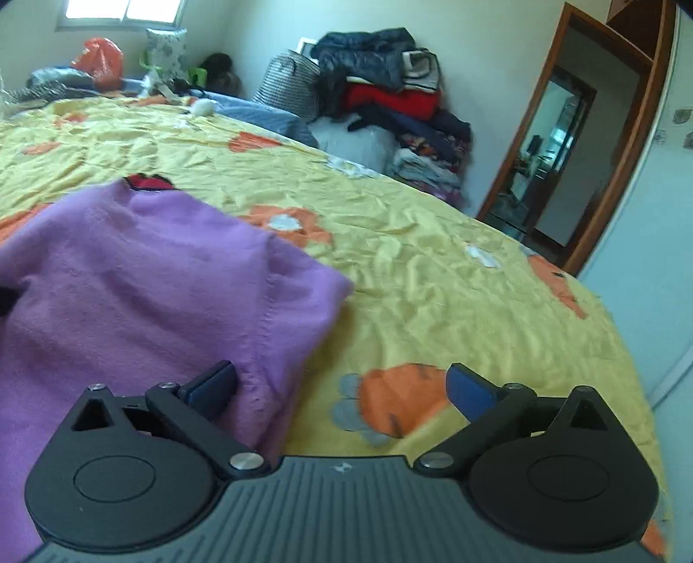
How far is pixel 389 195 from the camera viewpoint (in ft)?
1.647

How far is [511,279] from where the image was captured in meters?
0.386

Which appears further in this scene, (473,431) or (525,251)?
(525,251)

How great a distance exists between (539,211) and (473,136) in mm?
2018

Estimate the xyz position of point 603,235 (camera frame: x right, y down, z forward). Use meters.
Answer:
(1.020, -0.217, 0.954)

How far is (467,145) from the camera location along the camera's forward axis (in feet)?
6.053

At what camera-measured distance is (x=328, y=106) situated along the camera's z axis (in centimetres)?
169.1

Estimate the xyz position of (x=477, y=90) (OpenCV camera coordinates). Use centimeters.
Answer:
(90.7, -136.0, 175.6)

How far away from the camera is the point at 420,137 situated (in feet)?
5.606

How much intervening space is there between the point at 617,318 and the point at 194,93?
1587 mm

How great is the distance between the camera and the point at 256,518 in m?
0.041

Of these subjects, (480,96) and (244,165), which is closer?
(244,165)

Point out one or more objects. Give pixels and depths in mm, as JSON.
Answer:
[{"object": "purple sweater", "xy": [143, 295], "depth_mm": 134}]

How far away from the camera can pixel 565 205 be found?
3.085 metres

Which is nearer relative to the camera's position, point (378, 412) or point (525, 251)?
point (378, 412)

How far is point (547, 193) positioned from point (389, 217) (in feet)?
12.501

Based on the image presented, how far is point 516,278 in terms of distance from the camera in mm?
396

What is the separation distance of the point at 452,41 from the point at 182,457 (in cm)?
248.2
